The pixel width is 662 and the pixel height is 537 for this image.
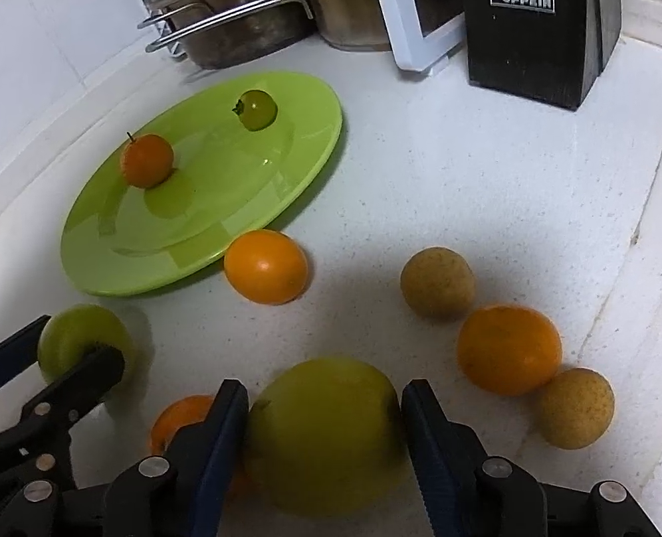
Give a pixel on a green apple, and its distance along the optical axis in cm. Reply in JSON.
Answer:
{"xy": [80, 334], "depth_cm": 15.8}

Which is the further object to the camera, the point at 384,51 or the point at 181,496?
the point at 384,51

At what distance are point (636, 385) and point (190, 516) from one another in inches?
5.85

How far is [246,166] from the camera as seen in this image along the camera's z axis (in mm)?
258

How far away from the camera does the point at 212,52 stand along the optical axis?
39.9 centimetres

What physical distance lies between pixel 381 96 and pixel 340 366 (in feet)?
0.736

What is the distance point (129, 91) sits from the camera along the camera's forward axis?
0.482 metres

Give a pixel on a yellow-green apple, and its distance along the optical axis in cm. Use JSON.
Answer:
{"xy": [329, 437], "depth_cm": 10.0}

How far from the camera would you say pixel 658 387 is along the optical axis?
112mm

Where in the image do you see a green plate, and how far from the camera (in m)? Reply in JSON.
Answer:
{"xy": [100, 254], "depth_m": 0.239}

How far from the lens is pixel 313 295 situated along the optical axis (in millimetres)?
185

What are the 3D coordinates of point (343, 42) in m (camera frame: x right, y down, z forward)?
(0.013, -0.209, 0.338)

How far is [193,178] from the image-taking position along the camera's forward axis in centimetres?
27.2

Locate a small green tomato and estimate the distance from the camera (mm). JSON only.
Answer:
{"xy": [257, 109], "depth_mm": 270}

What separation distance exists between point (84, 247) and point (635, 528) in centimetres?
30.7

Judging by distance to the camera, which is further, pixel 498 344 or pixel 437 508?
pixel 498 344

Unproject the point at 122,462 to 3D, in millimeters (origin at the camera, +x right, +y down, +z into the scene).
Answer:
(-96, 89, 156)

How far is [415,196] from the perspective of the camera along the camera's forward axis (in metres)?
0.205

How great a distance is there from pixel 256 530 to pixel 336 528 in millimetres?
30

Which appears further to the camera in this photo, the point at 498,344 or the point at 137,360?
the point at 137,360

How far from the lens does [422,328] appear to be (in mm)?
159
